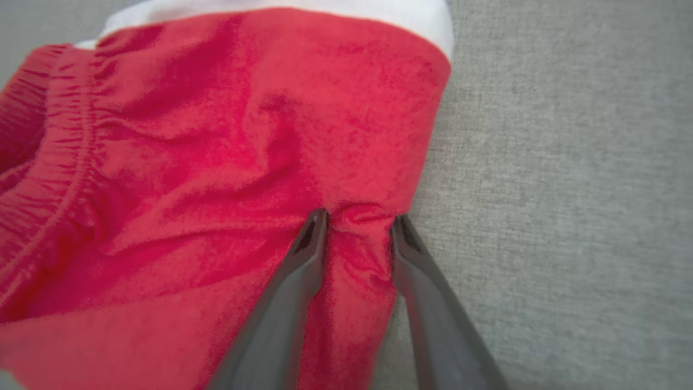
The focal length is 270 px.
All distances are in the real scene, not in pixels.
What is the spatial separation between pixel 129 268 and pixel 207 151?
0.198 ft

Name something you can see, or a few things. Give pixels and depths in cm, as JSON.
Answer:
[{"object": "red cloth", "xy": [216, 135], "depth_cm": 10.7}]

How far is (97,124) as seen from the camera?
4.03 inches

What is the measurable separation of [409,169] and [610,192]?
67 mm

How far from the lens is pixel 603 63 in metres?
0.098

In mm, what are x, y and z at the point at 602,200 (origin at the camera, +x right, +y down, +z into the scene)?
(84, 2, 84)

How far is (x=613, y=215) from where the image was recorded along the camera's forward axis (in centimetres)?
8.3

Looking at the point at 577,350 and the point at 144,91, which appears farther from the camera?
the point at 144,91

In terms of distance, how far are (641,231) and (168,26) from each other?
0.175 metres

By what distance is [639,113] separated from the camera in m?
0.090

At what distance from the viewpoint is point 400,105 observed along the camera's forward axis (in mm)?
86

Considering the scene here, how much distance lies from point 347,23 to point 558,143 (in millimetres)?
83

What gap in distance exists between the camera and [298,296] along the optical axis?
0.069 meters

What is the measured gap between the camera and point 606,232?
3.22 inches

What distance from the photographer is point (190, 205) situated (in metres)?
0.108

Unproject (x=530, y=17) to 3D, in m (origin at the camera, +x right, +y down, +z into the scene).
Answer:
(0.079, -0.076, 0.110)
